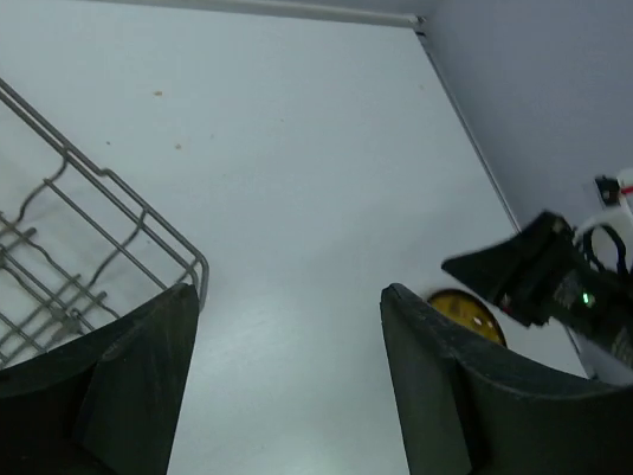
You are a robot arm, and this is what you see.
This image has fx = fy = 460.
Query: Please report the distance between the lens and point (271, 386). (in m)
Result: approx. 0.457 metres
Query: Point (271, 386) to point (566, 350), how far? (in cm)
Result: approx. 47.8 centimetres
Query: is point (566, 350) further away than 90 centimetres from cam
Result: nope
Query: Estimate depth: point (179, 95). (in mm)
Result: approx. 535 millimetres
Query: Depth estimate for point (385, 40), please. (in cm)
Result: approx. 77.3 centimetres
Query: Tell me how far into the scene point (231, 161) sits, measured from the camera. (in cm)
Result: approx. 53.4 centimetres
